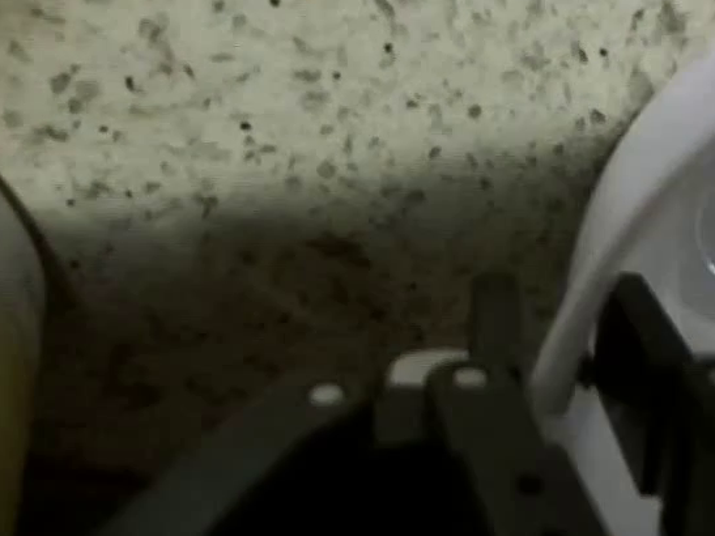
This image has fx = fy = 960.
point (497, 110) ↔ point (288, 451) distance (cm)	9.1
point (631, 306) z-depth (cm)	15.3
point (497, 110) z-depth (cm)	17.8
